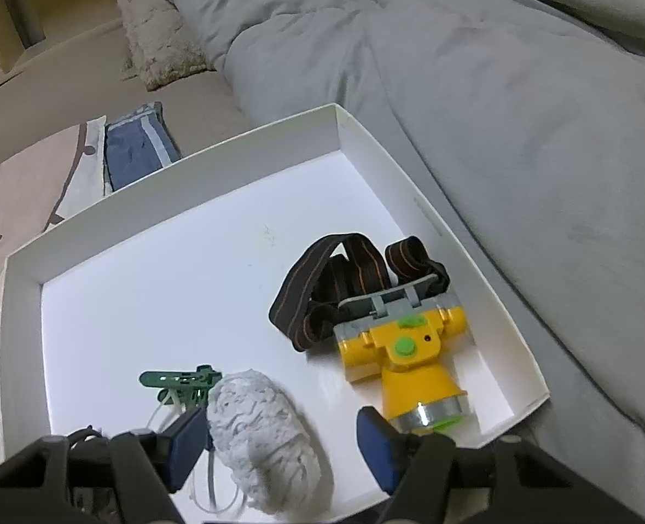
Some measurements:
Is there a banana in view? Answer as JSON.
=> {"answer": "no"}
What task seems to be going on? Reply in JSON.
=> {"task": "picking up or placing small items in a shallow box"}
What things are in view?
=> White box, yellow headlamp, white bundle, green clip, gripper, cushions, grey fabric
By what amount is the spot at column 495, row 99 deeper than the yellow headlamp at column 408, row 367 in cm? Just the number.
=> 4.1
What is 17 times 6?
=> 17 times 6 is 102.
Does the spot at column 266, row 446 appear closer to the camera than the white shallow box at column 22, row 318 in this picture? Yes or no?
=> Yes
